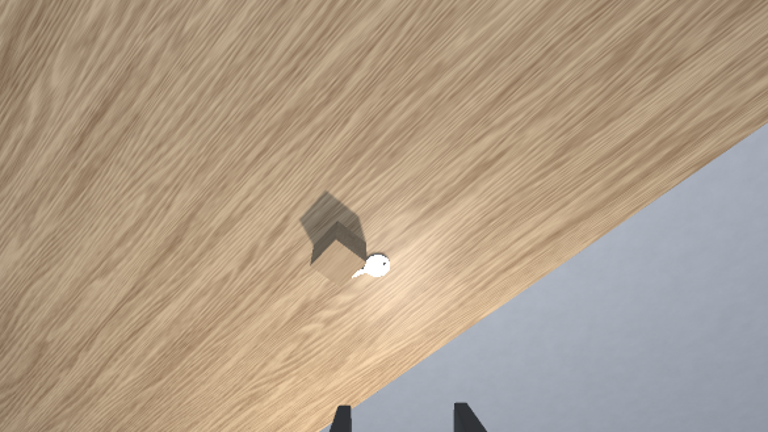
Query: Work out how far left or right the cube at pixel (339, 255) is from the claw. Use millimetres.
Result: left by 36 millimetres
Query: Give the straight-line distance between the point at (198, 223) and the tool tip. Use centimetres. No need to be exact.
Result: around 37 centimetres
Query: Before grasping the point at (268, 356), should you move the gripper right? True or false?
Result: false
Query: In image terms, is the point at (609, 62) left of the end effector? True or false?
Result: false
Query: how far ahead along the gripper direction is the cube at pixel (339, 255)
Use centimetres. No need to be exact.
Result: around 29 centimetres
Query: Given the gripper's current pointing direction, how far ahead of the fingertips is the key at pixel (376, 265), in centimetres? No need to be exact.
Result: around 33 centimetres
